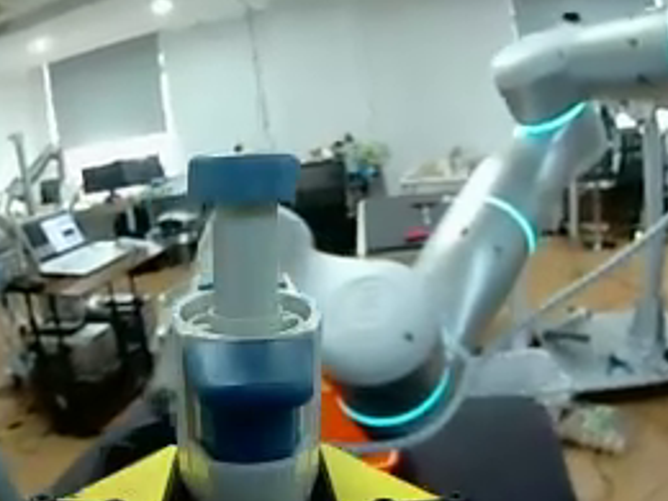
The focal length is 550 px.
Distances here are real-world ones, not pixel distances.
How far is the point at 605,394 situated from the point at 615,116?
3.69 m

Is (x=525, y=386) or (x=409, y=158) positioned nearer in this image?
(x=525, y=386)

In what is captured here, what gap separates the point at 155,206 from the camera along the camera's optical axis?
5293mm

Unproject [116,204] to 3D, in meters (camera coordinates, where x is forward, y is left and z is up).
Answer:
(5.322, 2.234, 0.483)

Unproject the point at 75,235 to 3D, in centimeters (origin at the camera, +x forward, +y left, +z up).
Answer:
(241.2, 123.2, 7.4)

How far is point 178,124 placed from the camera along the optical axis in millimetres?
5563

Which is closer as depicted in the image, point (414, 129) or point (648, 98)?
point (648, 98)

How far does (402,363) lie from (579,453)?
1748mm

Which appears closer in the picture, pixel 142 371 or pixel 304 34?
pixel 142 371

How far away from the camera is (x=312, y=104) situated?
5320 millimetres

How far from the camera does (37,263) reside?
2.13m

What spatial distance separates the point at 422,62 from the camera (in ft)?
16.71

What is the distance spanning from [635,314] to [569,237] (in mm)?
2476

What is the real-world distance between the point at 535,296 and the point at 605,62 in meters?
3.08

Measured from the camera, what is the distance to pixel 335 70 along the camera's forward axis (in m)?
5.21

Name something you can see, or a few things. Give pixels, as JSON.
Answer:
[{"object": "pipette", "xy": [245, 376]}]

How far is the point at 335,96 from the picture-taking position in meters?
5.26

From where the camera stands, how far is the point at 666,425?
1.78 meters
